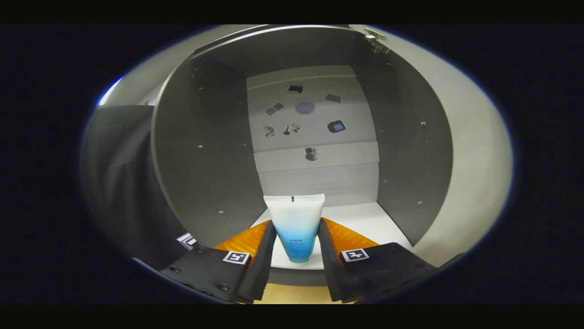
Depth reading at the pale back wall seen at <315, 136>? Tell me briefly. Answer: Depth: 42.5 centimeters.
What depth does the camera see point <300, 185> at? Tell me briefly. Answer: Around 44.6 centimeters.
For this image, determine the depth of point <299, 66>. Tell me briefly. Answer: Somewhere near 40.1 centimeters.
